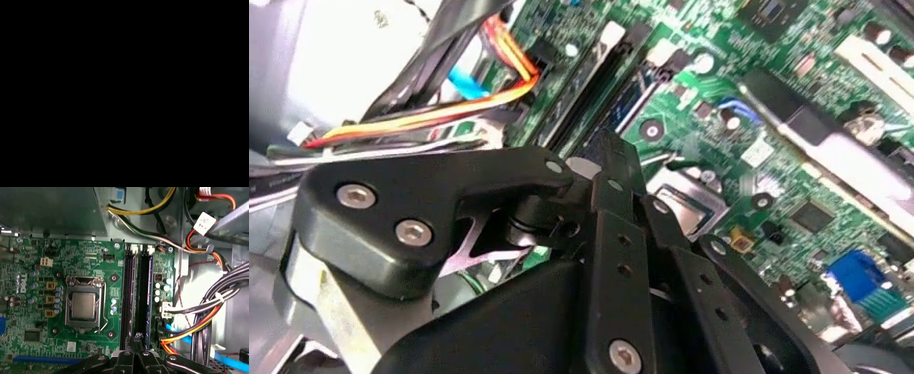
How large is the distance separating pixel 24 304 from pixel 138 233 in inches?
7.07

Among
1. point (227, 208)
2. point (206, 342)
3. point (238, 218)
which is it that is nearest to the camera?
point (238, 218)

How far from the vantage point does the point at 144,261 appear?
0.198 meters

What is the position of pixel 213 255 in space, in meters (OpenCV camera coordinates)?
(0.109, -0.032, 0.185)

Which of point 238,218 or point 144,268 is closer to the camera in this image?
point 238,218

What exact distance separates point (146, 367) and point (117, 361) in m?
0.018

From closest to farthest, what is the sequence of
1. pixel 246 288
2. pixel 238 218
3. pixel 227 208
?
pixel 238 218 → pixel 227 208 → pixel 246 288

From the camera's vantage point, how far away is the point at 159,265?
20.9 centimetres

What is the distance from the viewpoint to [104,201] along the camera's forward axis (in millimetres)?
160

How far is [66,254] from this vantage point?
20.8cm

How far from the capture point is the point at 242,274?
0.486 feet

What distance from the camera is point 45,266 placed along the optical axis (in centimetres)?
19.7

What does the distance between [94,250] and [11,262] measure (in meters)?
0.114

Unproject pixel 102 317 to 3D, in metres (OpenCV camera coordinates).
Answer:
(-0.029, 0.046, 0.205)

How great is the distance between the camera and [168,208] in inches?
8.72

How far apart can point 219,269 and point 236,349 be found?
4.73 inches

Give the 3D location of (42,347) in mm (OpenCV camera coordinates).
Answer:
(-109, 86, 204)

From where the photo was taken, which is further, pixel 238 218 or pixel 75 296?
pixel 75 296

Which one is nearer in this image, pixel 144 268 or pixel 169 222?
pixel 144 268

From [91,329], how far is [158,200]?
0.675ft

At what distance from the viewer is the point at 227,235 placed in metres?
0.145

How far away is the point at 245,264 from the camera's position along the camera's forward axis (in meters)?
0.148

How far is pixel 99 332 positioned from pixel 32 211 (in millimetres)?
157
